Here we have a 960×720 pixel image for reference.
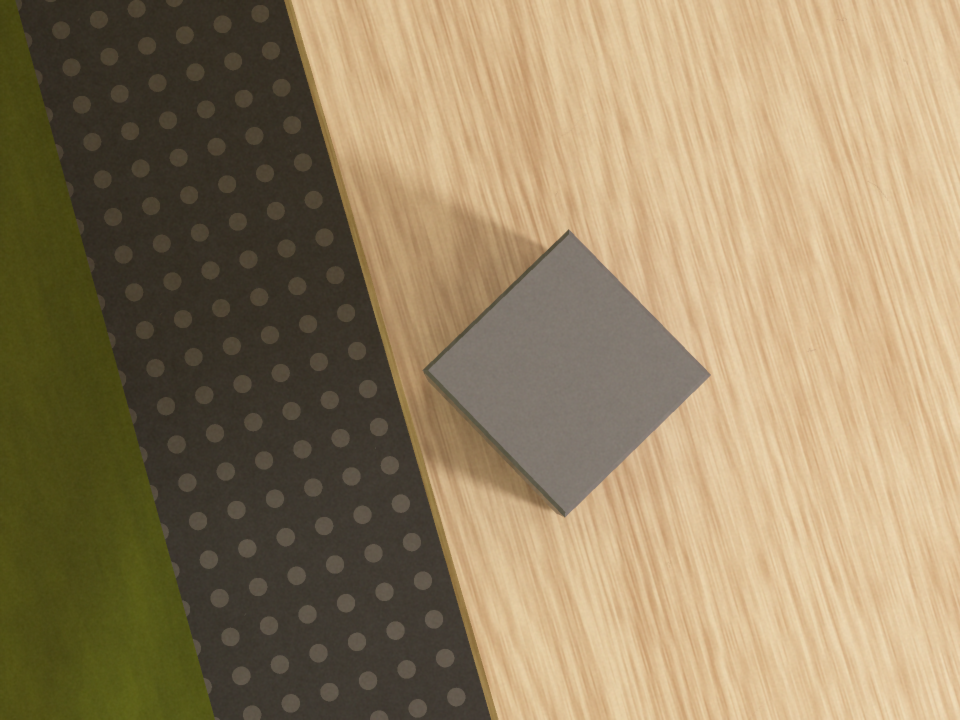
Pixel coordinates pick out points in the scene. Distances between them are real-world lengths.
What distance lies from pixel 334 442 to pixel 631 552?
0.734m

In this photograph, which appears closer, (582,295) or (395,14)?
(582,295)

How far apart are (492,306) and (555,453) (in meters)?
0.040

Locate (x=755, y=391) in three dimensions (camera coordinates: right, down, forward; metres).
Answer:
(0.077, 0.009, 0.485)

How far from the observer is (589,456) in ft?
1.419

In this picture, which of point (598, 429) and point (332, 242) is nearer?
point (598, 429)

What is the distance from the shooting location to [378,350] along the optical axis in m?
1.206

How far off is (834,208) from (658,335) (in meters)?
0.085

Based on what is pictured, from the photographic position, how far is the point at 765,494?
19.01 inches

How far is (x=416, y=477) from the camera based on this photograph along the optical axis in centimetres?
120.0

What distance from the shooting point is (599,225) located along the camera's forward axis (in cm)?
48.8

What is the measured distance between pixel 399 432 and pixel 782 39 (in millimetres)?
738

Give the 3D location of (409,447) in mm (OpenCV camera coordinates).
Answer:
(-49, 60, 1202)

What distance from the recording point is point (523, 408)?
1.422ft

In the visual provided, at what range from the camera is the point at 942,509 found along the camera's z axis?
483 millimetres

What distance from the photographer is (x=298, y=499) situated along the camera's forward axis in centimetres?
119.9

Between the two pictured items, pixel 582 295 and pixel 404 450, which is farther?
pixel 404 450
